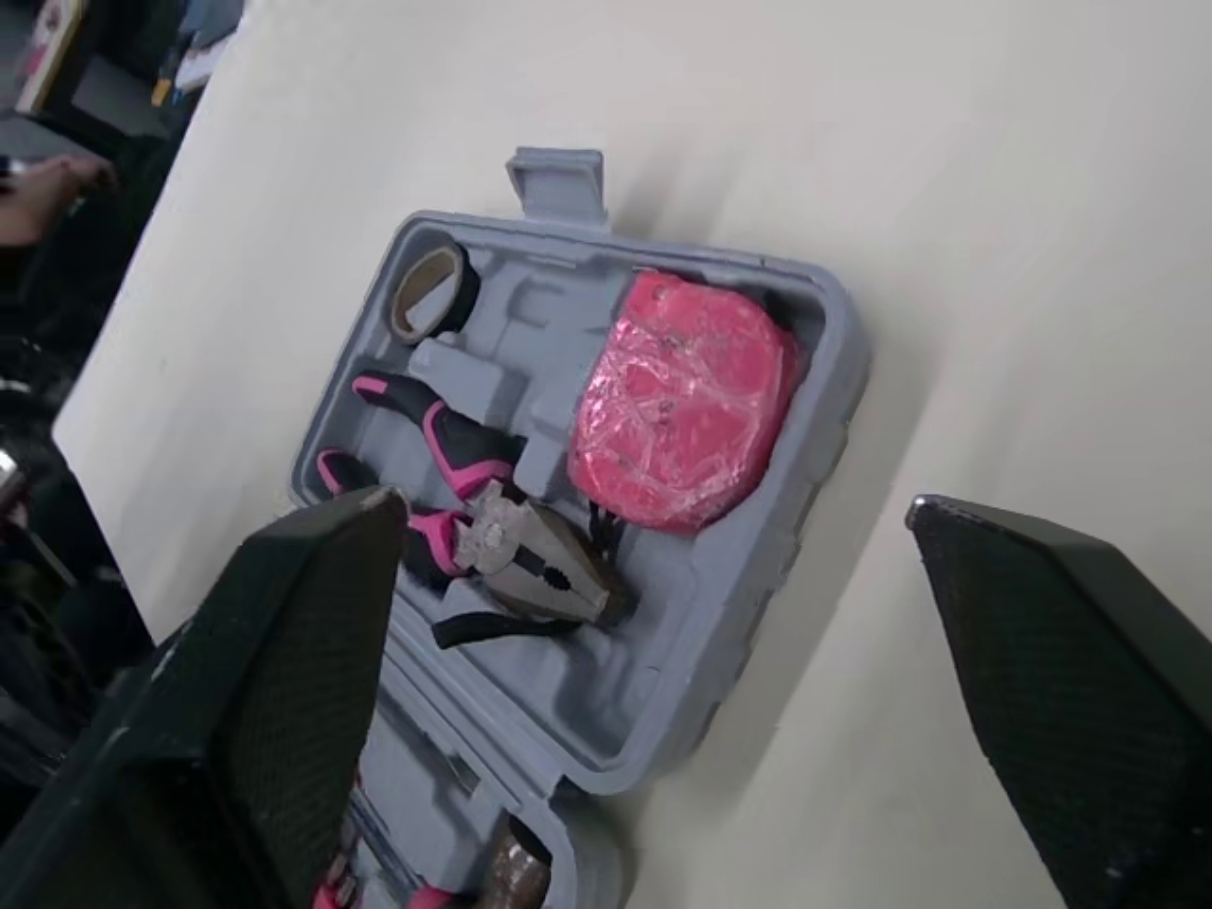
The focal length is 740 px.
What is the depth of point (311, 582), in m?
0.07
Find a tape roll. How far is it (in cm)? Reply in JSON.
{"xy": [444, 264], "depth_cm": 25.3}
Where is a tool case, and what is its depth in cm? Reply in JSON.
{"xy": [527, 728], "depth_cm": 17.3}
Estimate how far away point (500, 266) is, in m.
0.24
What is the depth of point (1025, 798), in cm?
7.7
